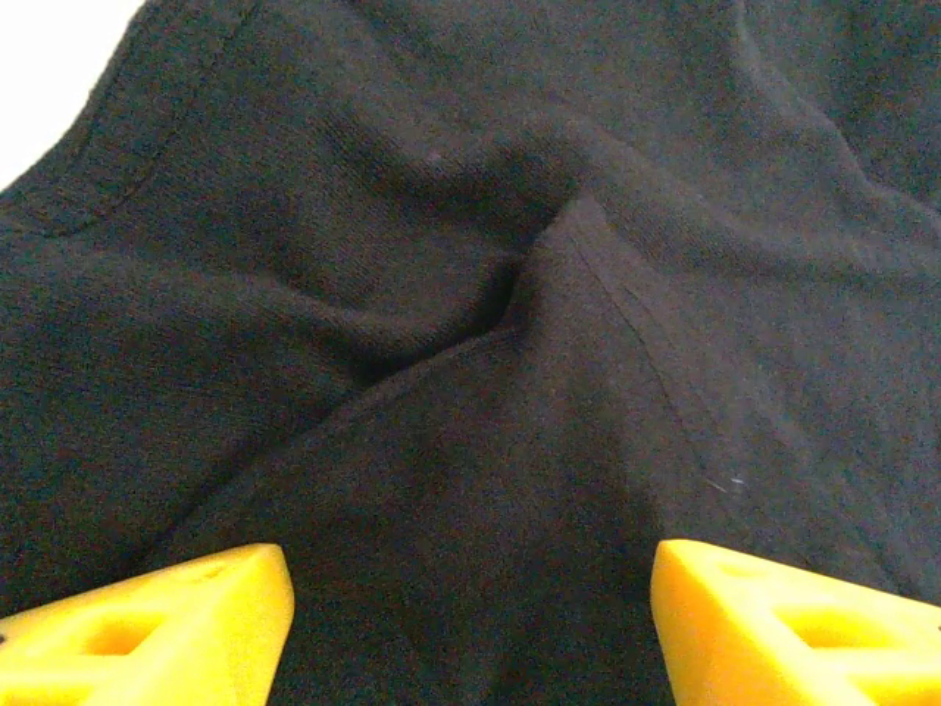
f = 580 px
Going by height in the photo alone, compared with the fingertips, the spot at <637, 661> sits lower.
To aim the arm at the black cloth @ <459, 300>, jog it 0.0 in left and 1.4 in up.
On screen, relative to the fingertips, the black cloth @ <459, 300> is higher.
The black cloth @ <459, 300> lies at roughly 4.1 in from the camera.
